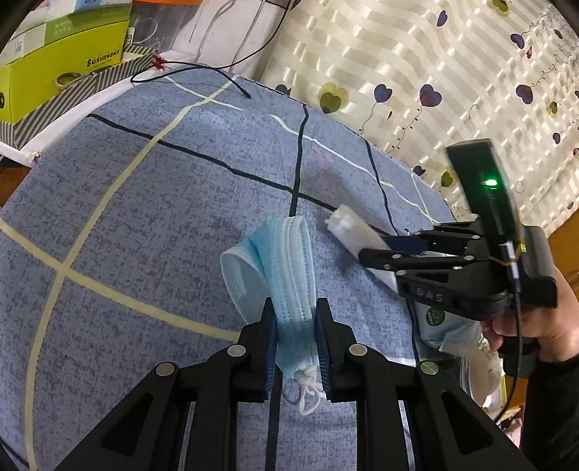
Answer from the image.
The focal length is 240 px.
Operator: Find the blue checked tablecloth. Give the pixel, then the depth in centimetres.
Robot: (142, 217), 15.5 cm
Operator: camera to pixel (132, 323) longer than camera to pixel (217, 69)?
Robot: nope
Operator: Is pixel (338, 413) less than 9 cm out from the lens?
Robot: nope
